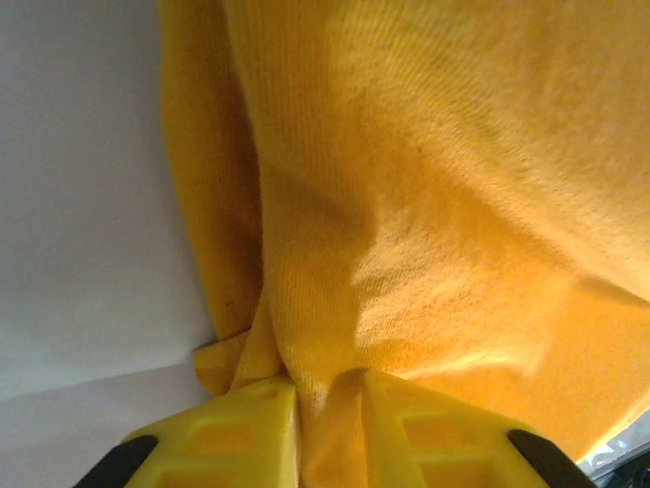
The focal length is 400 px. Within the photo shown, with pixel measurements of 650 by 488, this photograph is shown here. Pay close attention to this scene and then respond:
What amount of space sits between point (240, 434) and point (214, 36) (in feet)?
0.22

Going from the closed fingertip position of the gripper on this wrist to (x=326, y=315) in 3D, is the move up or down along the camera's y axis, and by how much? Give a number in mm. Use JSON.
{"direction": "up", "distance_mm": 20}

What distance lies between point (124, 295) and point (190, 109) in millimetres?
43

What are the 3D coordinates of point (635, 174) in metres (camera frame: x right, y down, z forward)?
(0.076, -0.017, 0.097)

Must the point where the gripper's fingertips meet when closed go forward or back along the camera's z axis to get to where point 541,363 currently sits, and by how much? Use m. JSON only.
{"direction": "forward", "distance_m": 0.046}

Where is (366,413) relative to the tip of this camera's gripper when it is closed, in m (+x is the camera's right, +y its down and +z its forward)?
(0.007, 0.000, -0.012)

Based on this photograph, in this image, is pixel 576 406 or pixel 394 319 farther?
pixel 576 406

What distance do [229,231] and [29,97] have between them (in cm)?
3.9

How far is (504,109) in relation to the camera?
0.255ft

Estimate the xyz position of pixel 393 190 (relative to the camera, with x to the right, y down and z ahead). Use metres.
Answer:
(0.013, -0.010, 0.079)

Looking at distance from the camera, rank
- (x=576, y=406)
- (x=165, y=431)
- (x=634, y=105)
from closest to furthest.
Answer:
(x=165, y=431) → (x=634, y=105) → (x=576, y=406)

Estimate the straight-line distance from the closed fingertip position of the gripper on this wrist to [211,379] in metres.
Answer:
0.03

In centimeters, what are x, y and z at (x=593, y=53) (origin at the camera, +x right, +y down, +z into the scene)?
(5.3, -3.8, 7.8)

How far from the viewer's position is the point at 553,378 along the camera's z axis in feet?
0.48

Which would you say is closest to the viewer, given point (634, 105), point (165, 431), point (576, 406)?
point (165, 431)

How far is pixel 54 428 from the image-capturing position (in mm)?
93

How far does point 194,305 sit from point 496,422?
67 millimetres

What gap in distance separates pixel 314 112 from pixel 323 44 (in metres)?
0.01

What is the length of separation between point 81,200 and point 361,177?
0.169 ft

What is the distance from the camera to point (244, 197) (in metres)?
0.08

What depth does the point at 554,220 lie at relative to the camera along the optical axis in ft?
0.33

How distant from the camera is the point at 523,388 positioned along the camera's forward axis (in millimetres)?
141

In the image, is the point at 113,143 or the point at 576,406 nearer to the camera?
the point at 113,143

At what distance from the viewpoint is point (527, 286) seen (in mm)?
114

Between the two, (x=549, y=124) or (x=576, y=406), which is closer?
(x=549, y=124)

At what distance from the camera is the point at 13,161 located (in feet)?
0.22

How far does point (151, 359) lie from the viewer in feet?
0.31
